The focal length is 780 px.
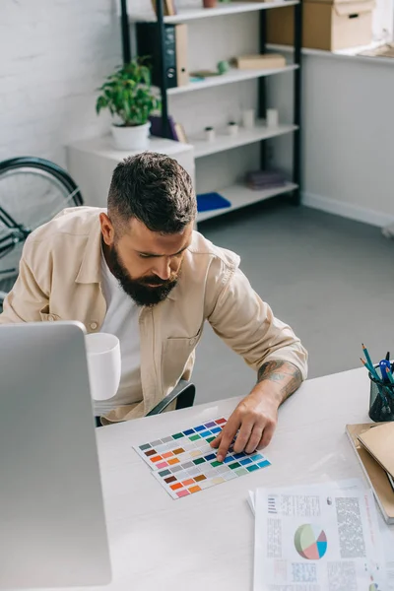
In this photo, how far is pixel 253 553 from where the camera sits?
3.84 ft

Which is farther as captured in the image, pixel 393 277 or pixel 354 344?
pixel 393 277

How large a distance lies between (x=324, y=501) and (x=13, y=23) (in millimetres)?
2800

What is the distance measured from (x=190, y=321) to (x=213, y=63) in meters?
2.98

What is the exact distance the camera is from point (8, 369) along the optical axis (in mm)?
886

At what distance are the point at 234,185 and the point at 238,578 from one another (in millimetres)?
3724

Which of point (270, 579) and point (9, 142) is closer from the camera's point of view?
point (270, 579)

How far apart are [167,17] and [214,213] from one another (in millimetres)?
1057

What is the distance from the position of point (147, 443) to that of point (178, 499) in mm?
162

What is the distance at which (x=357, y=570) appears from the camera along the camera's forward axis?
3.71 ft

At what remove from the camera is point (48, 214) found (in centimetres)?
375

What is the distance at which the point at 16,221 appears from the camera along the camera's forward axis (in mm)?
3719

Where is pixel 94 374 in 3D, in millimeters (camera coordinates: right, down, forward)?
(-169, 130, 1275)

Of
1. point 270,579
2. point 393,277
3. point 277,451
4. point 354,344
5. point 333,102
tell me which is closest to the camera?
point 270,579

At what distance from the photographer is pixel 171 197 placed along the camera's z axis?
147 centimetres

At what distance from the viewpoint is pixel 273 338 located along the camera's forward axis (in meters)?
1.66

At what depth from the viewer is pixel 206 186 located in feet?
14.9

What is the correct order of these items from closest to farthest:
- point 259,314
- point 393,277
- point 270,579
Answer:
point 270,579
point 259,314
point 393,277

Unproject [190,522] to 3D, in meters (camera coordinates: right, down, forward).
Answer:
(-0.01, 0.36, 1.24)

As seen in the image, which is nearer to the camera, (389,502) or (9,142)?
(389,502)

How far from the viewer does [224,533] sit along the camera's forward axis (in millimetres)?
1214

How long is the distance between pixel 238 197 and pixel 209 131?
437mm

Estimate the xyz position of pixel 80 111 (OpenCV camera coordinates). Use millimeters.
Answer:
(-563, -885, 3750)
